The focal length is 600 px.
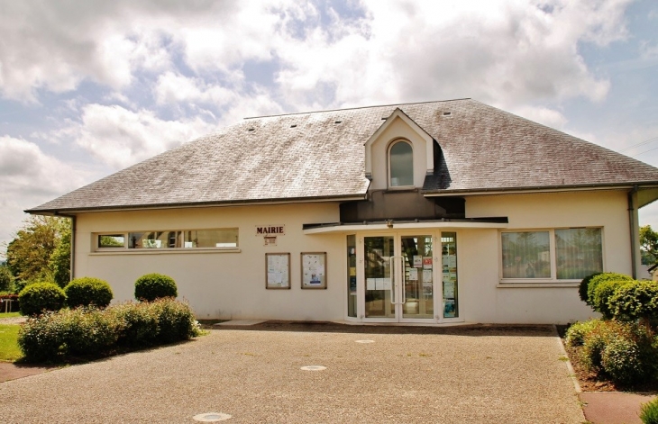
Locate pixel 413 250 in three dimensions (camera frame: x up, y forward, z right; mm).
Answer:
(-1024, 15789, 2227)

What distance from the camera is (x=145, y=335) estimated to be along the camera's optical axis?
12.4 metres

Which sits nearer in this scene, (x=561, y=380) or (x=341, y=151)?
(x=561, y=380)

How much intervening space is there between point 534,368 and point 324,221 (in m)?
8.56

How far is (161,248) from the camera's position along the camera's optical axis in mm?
18641

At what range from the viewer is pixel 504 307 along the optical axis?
1572 cm

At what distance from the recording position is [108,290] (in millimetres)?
14516

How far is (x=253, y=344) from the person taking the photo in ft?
41.1

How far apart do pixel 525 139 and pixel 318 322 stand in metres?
8.18

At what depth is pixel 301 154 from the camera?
19469 mm

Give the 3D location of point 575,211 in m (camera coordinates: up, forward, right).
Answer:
(0.02, 15.52, 6.40)

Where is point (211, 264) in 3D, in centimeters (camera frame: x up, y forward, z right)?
(-158, 1808, -356)

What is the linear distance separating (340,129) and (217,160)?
14.3ft

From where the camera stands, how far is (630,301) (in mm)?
8984

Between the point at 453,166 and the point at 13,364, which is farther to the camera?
the point at 453,166

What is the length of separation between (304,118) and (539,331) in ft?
39.9

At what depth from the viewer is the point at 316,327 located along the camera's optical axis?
15.7m

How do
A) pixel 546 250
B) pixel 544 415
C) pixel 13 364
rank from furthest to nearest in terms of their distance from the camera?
pixel 546 250 > pixel 13 364 > pixel 544 415

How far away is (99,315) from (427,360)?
6.38 meters

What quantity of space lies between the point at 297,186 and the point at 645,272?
64.6 feet

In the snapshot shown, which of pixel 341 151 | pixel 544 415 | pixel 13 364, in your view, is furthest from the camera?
pixel 341 151

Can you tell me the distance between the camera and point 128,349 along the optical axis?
12.0 metres

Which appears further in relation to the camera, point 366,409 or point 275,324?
point 275,324
